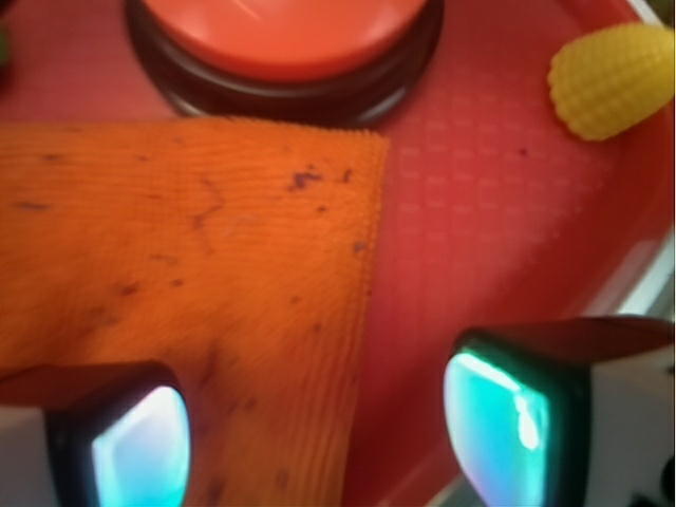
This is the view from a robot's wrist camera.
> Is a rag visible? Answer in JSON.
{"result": true}
